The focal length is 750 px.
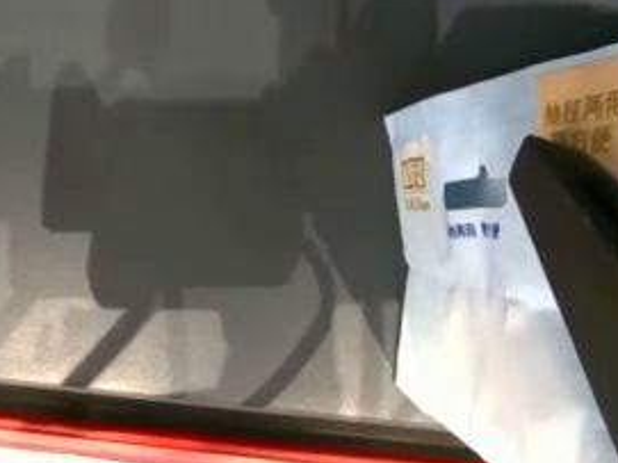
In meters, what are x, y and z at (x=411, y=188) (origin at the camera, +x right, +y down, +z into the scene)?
(0.025, -0.011, 0.195)

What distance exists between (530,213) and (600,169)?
0.013 metres

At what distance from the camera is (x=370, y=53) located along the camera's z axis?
0.687 ft

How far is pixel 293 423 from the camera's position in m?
0.208

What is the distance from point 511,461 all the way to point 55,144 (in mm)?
133

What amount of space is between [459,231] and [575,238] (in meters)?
0.059

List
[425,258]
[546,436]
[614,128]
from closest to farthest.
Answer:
1. [614,128]
2. [546,436]
3. [425,258]

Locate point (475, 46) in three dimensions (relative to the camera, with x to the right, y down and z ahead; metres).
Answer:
(0.044, -0.051, 0.213)

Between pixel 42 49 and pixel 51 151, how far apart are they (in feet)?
0.094

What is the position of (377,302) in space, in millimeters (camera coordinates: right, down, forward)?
(17, 19, 210)

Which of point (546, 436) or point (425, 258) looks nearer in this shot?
point (546, 436)

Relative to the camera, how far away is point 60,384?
0.197m

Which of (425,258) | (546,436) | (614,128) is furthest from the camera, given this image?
(425,258)

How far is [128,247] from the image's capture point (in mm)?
199

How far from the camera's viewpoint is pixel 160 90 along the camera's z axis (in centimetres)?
20.0

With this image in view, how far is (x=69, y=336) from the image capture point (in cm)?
19.6

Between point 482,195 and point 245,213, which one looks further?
point 245,213

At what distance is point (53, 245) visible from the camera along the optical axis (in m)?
0.195

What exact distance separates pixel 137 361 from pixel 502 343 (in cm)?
9.5

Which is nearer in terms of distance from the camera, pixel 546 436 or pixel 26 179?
pixel 546 436

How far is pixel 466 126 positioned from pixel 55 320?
0.116m

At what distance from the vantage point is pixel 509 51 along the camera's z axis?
214 mm

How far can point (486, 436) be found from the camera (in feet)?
0.543
